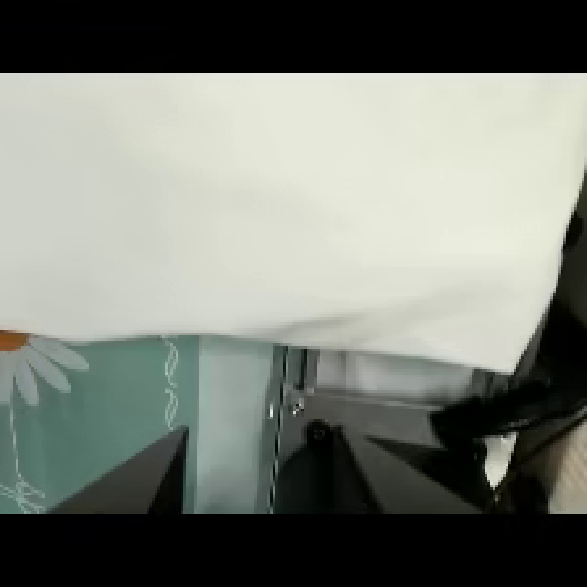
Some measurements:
The picture puts the spot at (x=127, y=412) at a depth of 0.45 m.
The distance from the spot at (x=148, y=404) to the spot at (x=250, y=478) is 0.10 m.
From the viewpoint of this photo, the spot at (x=250, y=478) is 0.46 m away.
The z-distance from the camera to the spot at (x=407, y=255) is 0.36 m.
Between the spot at (x=74, y=239) and the spot at (x=148, y=404), the one closer to the camera is the spot at (x=74, y=239).
The depth of the spot at (x=373, y=313) is 0.37 m.
